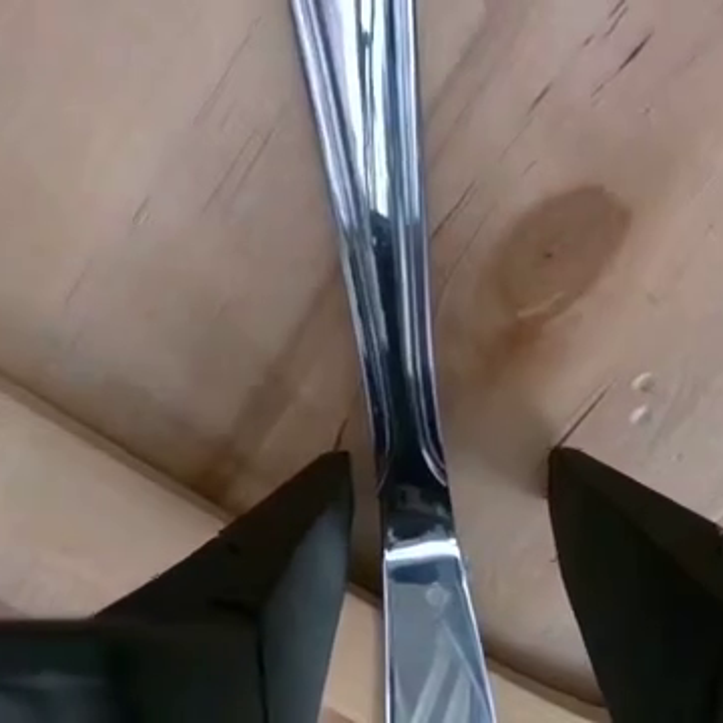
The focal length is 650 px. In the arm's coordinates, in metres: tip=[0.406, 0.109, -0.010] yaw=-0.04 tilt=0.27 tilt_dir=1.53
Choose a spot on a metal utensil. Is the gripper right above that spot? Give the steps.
Metal utensil: pixel (384, 362)
Going straight down, the gripper lands at: (459, 472)
Offset right in the image ~ -0.012 m
Offset up in the image ~ 0.020 m
Image right, in the arm's axes = (cos(yaw), sin(yaw)) = (cos(-0.04), sin(-0.04)) = (0.999, -0.040)
Image up, in the arm's axes = (-sin(yaw), cos(yaw)) = (0.040, 0.999)
Move = offset right * image right + offset up * image up = -0.012 * (0.999, -0.040) + 0.020 * (0.040, 0.999) = (-0.011, 0.020) m
Goal = tip + move = (0.406, 0.109) + (-0.011, 0.020) = (0.395, 0.129) m
Length of the move = sqrt((-0.011)**2 + 0.020**2) = 0.023 m
Lined up (within 0.02 m)? 0.023 >= 0.02, so no
